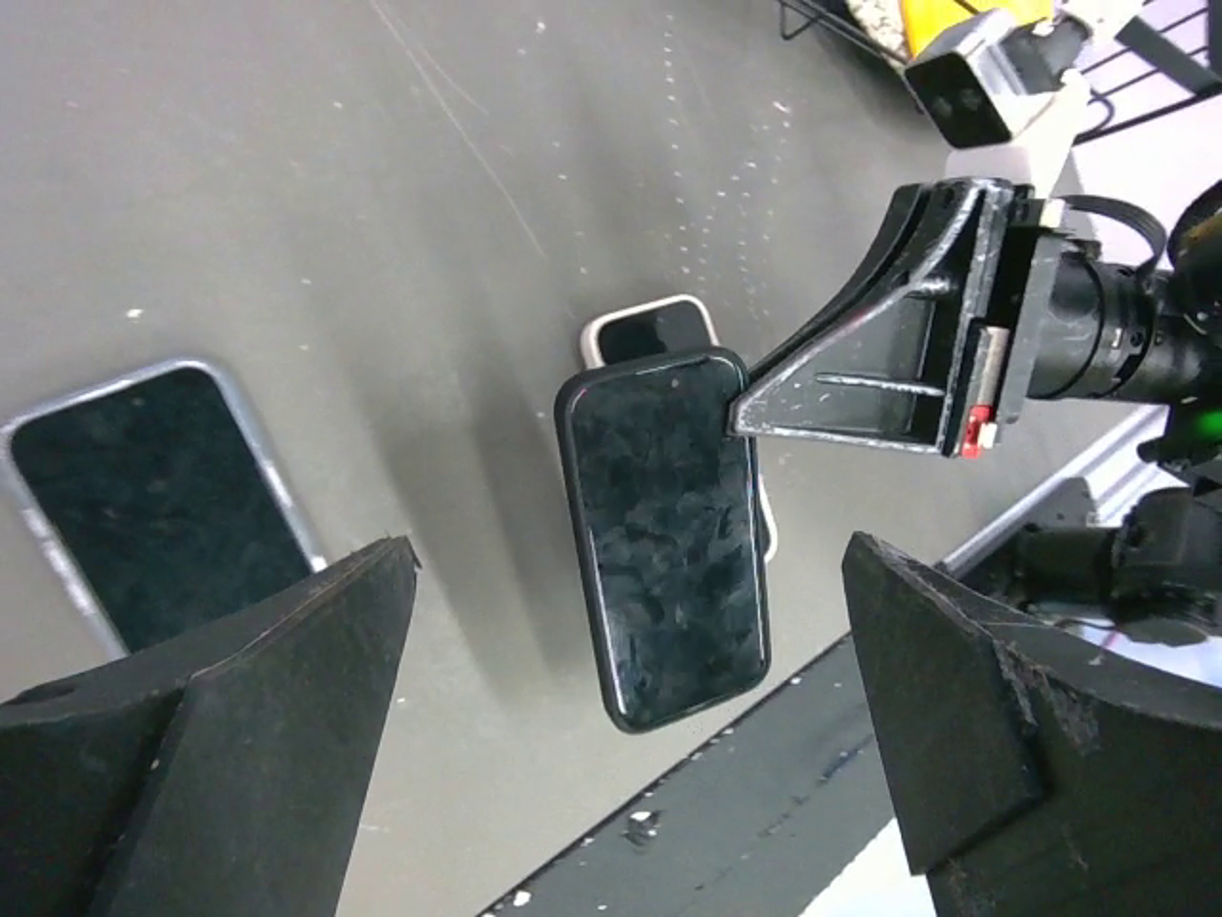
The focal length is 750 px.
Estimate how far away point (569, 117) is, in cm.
37.9
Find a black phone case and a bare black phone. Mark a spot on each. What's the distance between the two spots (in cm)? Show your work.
Black phone case: pixel (604, 373), depth ≈ 25.7 cm
Bare black phone: pixel (663, 488), depth ≈ 27.3 cm
Gap in the image plane ≈ 4.5 cm
Depth gap = 27.3 − 25.7 = 1.6 cm
Straight-line distance = √(gap in the image plane² + depth gap²) = √(4.5² + 1.6²) = 4.8 cm
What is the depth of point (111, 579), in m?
0.257
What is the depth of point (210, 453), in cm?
27.6
